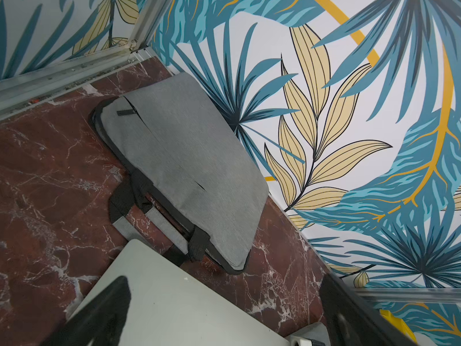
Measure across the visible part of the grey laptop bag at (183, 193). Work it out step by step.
True span ≈ 38.8 cm
Edge pixels: (118, 97), (237, 273)
Span in the image = √((237 - 118)² + (273 - 97)²) = 212 px
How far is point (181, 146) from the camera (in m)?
0.41
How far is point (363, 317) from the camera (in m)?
0.07
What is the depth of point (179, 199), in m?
0.36
